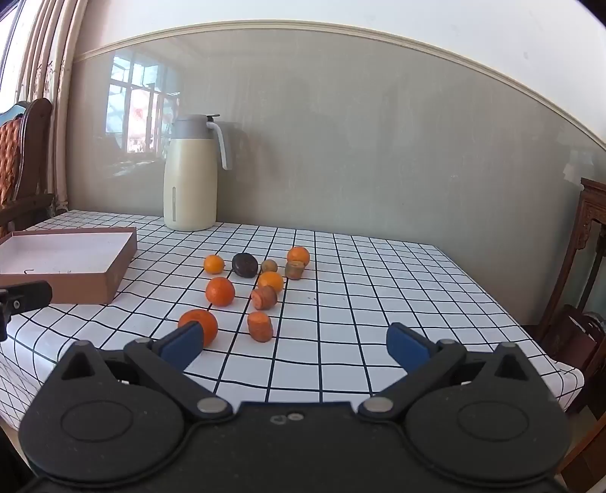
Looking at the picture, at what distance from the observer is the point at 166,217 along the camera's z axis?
24.76 inches

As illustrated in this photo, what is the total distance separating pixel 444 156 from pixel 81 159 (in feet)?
3.71

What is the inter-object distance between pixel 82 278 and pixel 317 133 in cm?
60.6

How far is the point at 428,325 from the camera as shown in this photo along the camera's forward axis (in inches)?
13.99

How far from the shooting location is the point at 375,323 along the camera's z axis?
14.00 inches

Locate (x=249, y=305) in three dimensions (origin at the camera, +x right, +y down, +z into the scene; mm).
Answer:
(-62, 65, 372)

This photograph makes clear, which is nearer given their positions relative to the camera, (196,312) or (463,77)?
(196,312)

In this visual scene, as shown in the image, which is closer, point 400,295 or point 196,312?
point 196,312

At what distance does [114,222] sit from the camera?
64.7 centimetres

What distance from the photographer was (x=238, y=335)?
30.8 cm

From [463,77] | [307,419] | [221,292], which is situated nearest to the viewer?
[307,419]

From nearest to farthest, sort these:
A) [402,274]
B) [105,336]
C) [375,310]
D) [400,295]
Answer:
[105,336]
[375,310]
[400,295]
[402,274]

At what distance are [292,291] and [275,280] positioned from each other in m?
0.04

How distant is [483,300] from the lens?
0.43m

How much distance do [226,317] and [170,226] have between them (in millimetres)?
388

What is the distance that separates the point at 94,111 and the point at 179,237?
59.0 centimetres

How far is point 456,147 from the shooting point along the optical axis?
25.61 inches

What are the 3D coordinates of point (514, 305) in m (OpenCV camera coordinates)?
(0.803, 0.176, 0.801)

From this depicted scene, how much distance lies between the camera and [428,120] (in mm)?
634

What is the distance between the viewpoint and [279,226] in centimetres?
75.4

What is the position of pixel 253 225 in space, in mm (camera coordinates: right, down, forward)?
(-108, -82, 722)

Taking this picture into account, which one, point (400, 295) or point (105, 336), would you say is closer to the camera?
point (105, 336)

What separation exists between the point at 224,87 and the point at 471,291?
0.75 m
